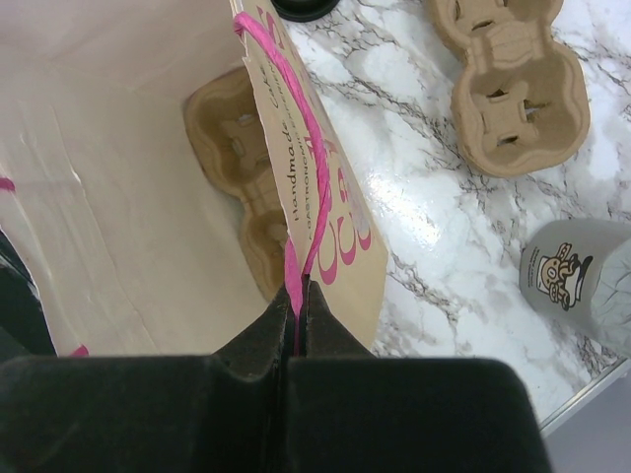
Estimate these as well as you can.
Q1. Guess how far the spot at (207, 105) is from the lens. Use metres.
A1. Roughly 0.342 metres

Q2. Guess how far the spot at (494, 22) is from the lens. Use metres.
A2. Roughly 0.354 metres

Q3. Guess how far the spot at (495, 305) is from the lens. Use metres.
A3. Roughly 0.409 metres

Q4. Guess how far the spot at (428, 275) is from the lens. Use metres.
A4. Roughly 0.408 metres

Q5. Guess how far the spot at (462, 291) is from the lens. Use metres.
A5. Roughly 0.408 metres

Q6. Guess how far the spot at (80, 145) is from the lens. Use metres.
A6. Roughly 0.236 metres

